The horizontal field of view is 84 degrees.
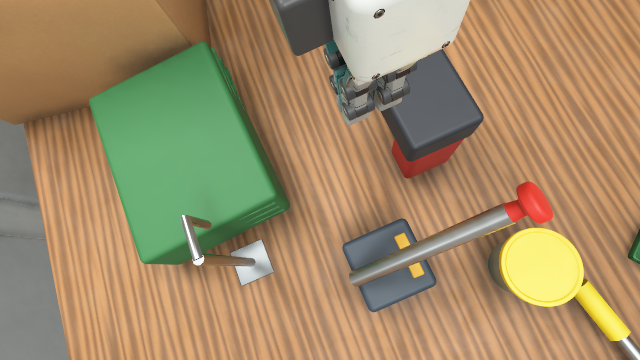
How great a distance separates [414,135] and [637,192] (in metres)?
0.398

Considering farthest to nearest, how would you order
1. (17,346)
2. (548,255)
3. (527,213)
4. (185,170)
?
(17,346), (185,170), (548,255), (527,213)

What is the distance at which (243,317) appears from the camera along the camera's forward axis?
0.573m

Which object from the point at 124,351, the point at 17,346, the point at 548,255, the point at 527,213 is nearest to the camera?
the point at 527,213

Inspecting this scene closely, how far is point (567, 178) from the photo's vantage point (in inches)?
22.23

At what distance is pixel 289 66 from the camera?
0.675 meters

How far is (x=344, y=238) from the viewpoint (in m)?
0.584

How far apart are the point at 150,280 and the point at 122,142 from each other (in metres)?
0.238

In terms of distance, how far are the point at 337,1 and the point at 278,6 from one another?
0.080ft

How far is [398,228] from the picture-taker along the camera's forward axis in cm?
49.0

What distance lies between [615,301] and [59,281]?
89.9cm

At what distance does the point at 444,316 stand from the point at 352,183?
0.251m

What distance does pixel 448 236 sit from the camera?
0.375m

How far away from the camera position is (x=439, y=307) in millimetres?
542

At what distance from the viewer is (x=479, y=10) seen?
2.151 ft

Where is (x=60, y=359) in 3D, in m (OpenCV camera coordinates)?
(-0.819, 0.567, 1.116)

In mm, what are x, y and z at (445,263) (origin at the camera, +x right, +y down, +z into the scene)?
(197, 131, 556)

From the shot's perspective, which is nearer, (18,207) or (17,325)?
(17,325)

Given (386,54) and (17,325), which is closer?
(386,54)

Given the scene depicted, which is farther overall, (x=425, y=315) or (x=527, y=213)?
(x=425, y=315)

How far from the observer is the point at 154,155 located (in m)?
0.540

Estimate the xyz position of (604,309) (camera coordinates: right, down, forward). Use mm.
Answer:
(392, 178, 487)

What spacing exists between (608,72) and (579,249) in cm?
30.8
